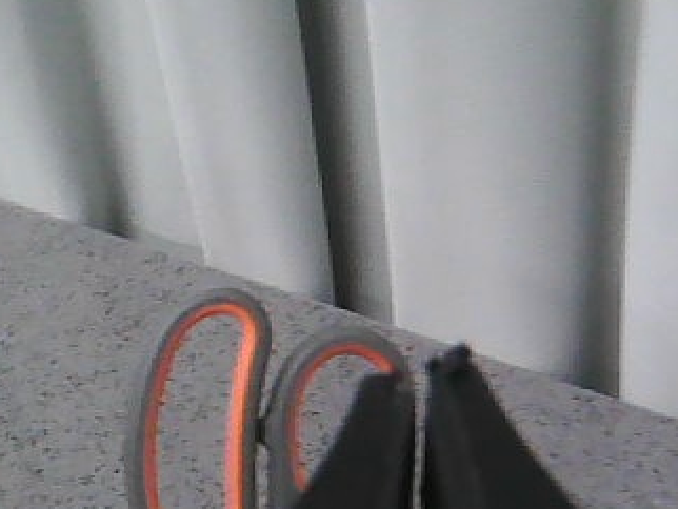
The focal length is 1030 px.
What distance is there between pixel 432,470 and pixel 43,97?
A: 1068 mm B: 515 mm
B
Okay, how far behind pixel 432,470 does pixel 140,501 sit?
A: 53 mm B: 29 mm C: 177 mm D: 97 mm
C
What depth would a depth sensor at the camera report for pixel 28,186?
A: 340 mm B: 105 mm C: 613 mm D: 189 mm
C
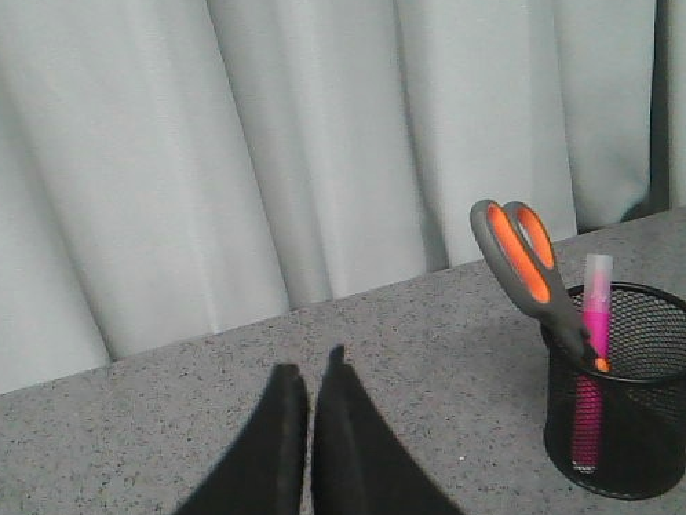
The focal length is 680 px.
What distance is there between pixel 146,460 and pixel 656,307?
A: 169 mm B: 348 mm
B
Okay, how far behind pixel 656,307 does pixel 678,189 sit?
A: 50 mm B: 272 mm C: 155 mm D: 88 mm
B
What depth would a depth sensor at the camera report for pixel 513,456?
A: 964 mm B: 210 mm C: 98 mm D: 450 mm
D
